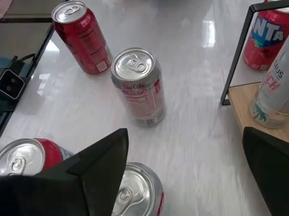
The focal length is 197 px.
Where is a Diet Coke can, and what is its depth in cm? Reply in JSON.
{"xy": [136, 87], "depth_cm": 23.1}
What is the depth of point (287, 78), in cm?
18.5
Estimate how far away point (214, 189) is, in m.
0.278
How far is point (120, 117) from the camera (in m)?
0.345
